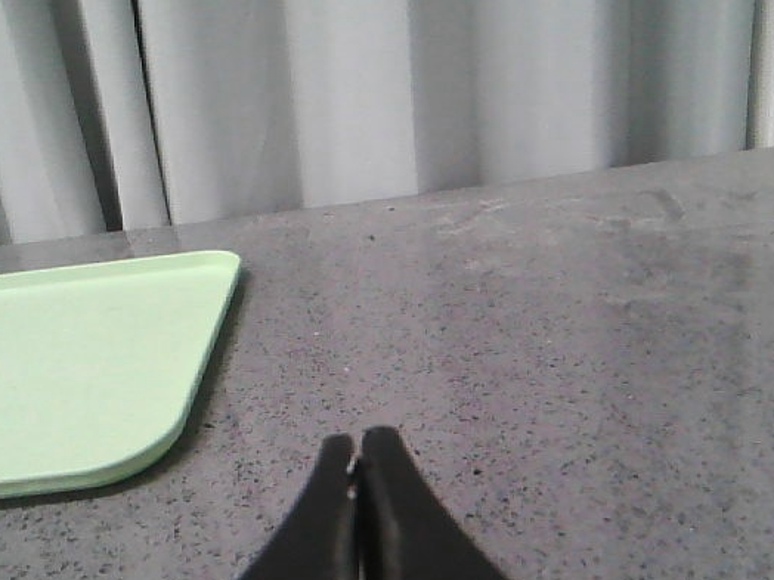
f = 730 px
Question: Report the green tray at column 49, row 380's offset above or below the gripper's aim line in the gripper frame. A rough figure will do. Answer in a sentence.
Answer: The up/down offset of the green tray at column 49, row 380 from the tool axis, in the gripper's own frame, is 112 millimeters down.

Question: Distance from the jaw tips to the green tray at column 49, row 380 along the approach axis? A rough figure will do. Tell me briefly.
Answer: Something like 249 millimeters.

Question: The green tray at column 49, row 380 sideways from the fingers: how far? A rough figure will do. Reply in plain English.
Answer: Roughly 168 millimeters to the left for the green tray at column 49, row 380.

